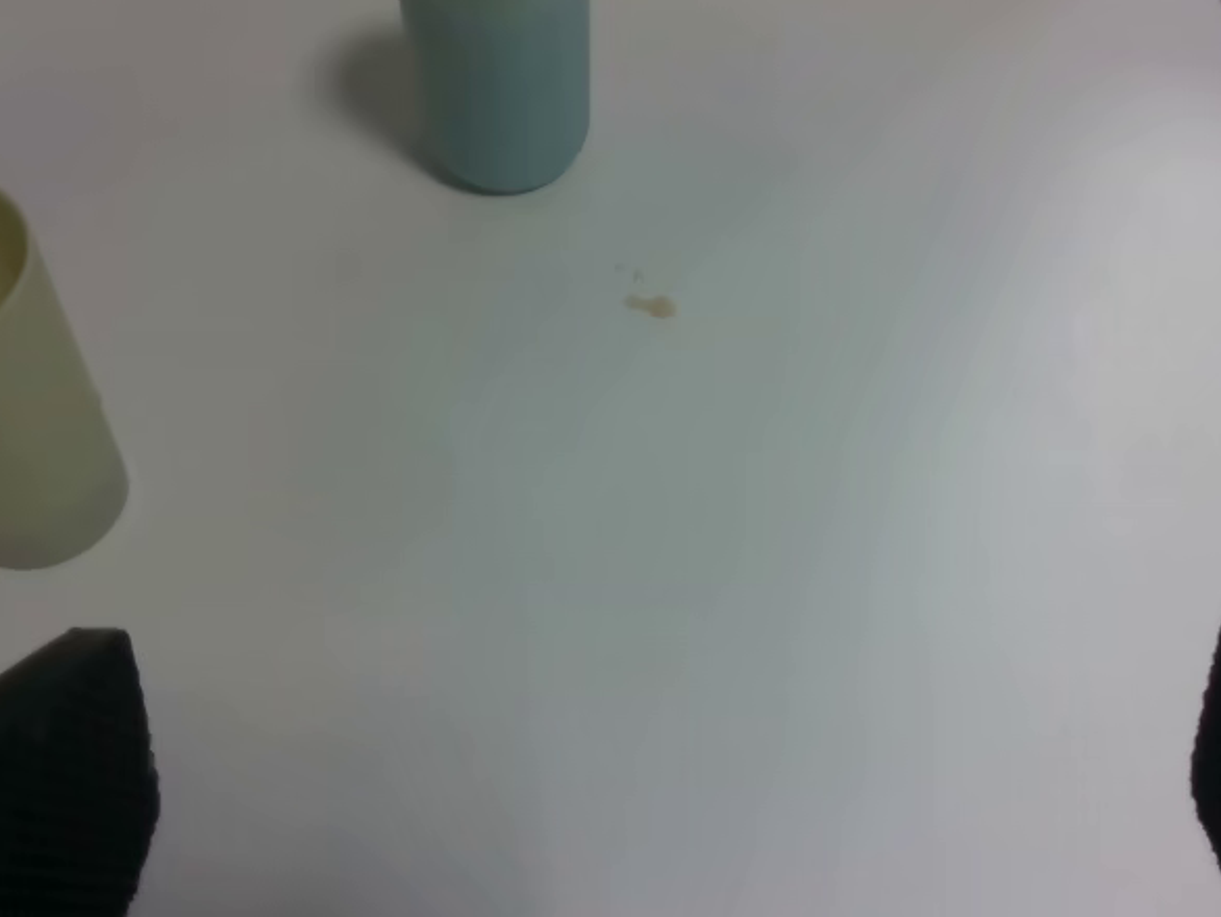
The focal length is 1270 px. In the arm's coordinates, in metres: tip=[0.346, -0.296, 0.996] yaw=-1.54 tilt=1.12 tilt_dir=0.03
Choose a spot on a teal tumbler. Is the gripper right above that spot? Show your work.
Teal tumbler: at (486, 53)
Spot straight below the gripper: below the picture
Error right in the picture ~ -0.048 m
Error up in the picture ~ 0.323 m
Picture right, in the arm's axes = (cos(yaw), sin(yaw)) = (cos(-1.54), sin(-1.54)) = (0.031, -1.000)
Picture up, in the arm's axes = (-sin(yaw), cos(yaw)) = (1.000, 0.031)
Move = error right * picture right + error up * picture up = -0.048 * (0.031, -1.000) + 0.323 * (1.000, 0.031) = (0.322, 0.058) m
New position = tip + move = (0.346, -0.296) + (0.322, 0.058) = (0.668, -0.238) m
Distance to move = sqrt(0.322**2 + 0.058**2) = 0.327 m
Lined up (within 0.02 m)? 0.327 >= 0.02, so no
